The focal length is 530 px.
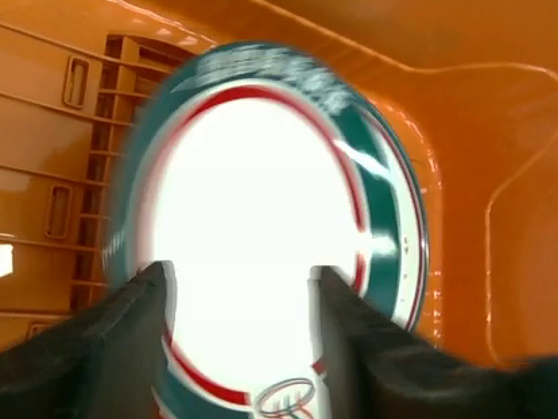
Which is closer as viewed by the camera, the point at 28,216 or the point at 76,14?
the point at 28,216

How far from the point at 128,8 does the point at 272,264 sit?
15.5 centimetres

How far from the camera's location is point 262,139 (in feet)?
0.691

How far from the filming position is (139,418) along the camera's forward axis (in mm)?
118

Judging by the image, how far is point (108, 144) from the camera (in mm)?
254

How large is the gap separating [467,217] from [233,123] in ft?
0.776

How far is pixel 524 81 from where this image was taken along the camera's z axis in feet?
1.076

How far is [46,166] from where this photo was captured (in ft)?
0.778

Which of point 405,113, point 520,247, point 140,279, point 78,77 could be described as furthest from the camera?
point 405,113

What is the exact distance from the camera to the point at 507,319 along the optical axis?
0.349 metres

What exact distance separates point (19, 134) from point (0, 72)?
0.093 ft

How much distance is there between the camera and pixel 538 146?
34.1 cm

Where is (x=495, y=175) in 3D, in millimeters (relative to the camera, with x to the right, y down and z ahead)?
(148, -23, 366)

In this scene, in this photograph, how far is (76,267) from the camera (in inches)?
9.50

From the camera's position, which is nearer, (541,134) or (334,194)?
(334,194)

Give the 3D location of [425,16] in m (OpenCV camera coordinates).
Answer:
(0.079, -0.104, 0.289)

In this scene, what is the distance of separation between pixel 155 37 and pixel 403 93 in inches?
6.87

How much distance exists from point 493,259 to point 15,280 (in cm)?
29.5

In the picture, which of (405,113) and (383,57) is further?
(405,113)

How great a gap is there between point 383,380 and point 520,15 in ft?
0.903

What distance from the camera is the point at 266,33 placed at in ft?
0.972

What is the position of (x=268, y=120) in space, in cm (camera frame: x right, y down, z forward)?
(-0.4, -3.6, 21.2)

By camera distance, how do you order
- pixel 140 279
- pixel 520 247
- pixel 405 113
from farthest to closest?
pixel 405 113 > pixel 520 247 > pixel 140 279
